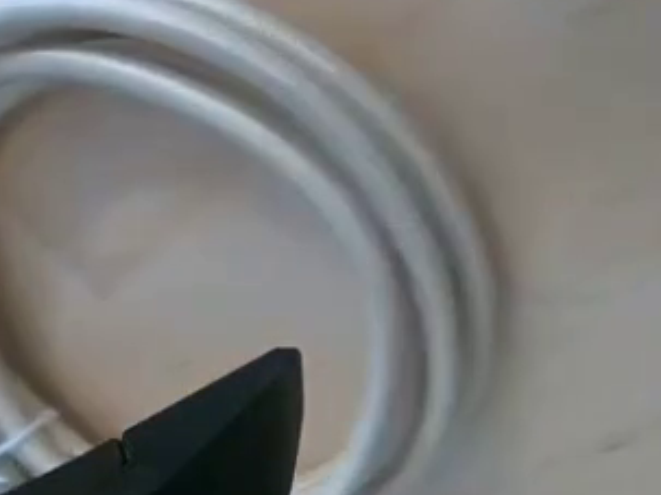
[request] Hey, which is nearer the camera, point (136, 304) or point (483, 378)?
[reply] Point (483, 378)
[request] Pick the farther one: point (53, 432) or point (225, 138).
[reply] Point (53, 432)
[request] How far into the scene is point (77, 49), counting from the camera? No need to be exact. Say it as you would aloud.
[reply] Fourteen centimetres
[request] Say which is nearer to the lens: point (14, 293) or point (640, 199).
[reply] Point (640, 199)
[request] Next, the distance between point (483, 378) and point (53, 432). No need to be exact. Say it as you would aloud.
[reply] Eleven centimetres
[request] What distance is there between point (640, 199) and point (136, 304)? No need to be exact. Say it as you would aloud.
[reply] Eleven centimetres
